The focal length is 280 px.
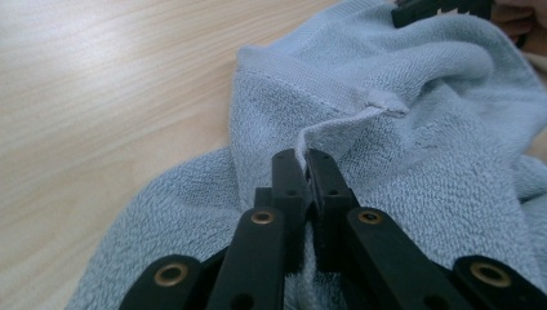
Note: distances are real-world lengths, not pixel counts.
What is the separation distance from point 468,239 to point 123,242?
0.386 ft

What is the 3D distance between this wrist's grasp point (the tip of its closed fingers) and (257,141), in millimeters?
38

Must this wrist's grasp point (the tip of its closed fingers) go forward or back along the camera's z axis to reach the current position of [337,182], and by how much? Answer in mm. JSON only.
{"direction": "back", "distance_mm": 28}

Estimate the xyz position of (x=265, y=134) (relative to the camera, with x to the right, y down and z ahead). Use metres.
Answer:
(-0.005, -0.011, 0.147)

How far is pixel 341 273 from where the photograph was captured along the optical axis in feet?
0.260

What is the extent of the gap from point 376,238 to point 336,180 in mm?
26

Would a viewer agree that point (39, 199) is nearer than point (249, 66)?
Yes

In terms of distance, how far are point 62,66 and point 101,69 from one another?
21mm

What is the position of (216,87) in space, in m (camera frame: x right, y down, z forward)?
(-0.040, -0.047, 0.193)

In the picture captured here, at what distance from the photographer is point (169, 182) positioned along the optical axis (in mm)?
120

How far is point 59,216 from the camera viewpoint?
0.126 metres

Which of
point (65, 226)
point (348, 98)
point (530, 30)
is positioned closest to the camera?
point (65, 226)

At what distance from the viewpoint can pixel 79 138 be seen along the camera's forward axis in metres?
0.149

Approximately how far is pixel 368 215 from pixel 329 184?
0.051ft

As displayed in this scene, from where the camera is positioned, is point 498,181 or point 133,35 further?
point 133,35

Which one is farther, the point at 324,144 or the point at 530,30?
the point at 530,30

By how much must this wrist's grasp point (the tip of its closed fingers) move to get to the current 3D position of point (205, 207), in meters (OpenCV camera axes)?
(-0.039, 0.015, 0.010)

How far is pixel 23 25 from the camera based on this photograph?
0.185 m

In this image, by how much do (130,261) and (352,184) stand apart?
0.099m

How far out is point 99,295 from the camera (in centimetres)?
8.4

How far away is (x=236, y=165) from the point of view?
0.452ft

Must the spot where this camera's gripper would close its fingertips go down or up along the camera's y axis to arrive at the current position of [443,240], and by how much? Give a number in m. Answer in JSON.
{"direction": "down", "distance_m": 0.022}

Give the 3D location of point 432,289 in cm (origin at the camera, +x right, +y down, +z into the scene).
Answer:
(2.8, 2.4, 4.9)

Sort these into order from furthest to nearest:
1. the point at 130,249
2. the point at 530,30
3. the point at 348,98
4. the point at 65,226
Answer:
the point at 530,30 > the point at 348,98 > the point at 65,226 > the point at 130,249

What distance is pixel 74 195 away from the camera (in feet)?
0.433

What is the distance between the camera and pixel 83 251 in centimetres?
12.0

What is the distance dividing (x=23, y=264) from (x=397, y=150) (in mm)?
174
